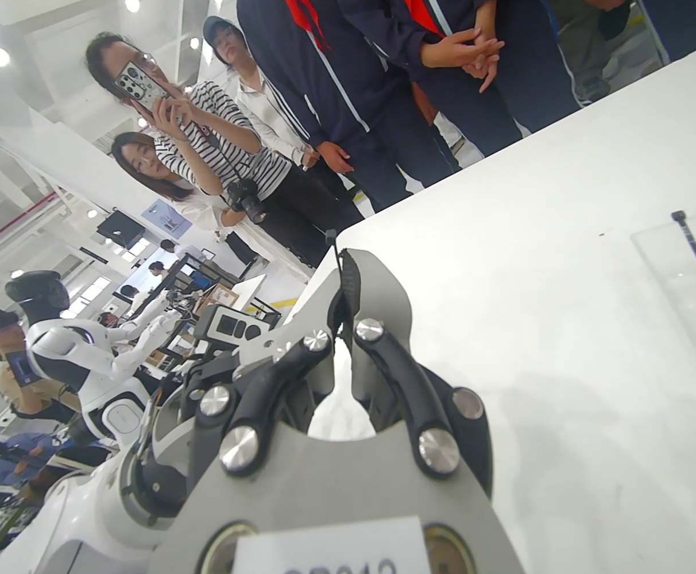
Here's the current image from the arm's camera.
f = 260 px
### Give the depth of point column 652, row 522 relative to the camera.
11.6 cm.

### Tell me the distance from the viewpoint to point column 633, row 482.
12.7 cm.

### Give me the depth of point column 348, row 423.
29.8 cm.

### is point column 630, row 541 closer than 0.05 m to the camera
No.

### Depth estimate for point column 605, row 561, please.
12.2 cm.

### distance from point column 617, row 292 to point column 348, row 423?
27.1 cm.

